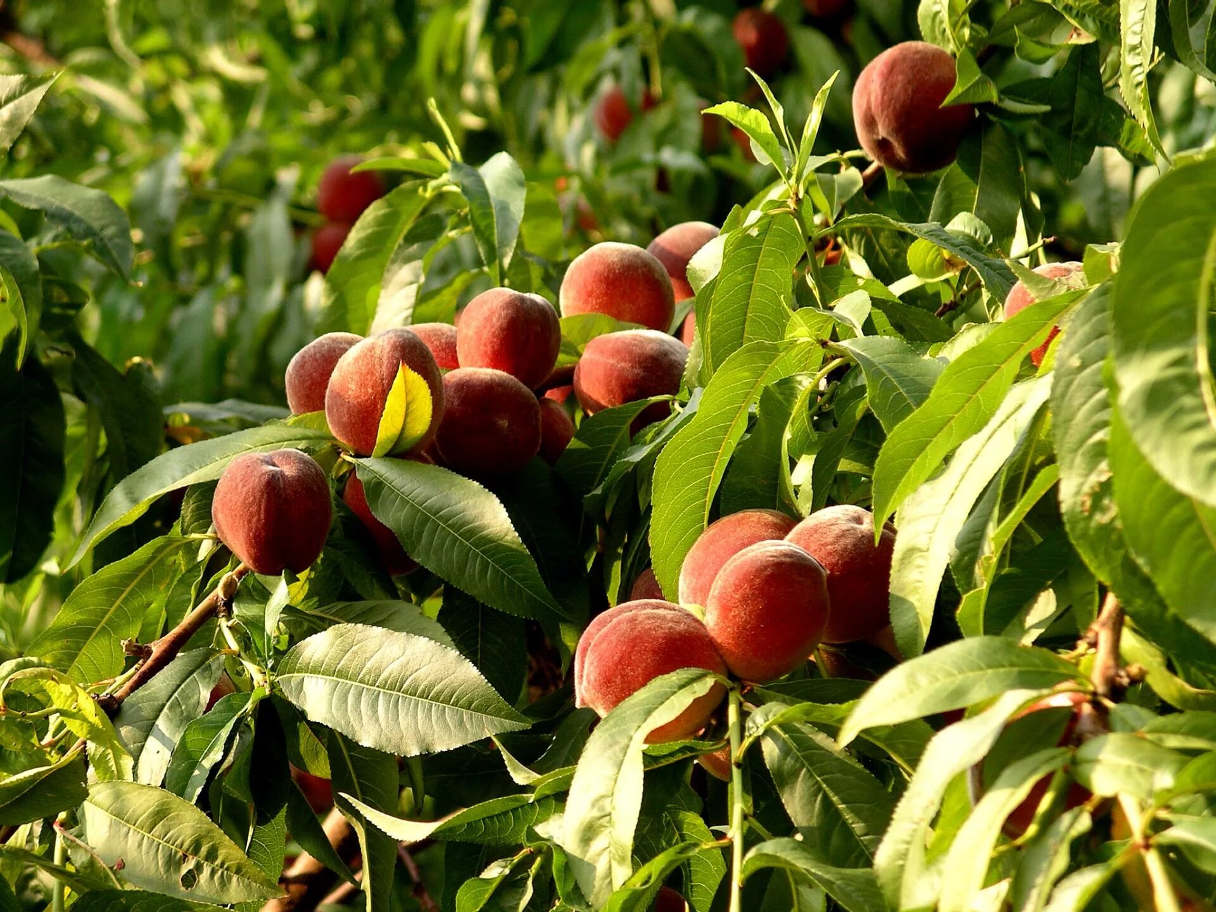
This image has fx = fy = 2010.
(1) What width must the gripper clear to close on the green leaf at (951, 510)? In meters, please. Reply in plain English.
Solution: Around 0.045 m across.
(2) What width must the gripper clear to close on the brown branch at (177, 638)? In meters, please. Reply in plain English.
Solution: Around 0.011 m across.
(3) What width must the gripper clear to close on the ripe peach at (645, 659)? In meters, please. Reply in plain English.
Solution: Around 0.069 m across.
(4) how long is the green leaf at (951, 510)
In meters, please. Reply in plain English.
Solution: Maybe 0.130 m.
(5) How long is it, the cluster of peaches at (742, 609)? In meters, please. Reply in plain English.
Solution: That's around 0.164 m.
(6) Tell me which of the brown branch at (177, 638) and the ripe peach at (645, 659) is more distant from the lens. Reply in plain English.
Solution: That's the brown branch.
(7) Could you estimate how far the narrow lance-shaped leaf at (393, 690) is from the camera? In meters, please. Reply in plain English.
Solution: 0.975 m from the camera.
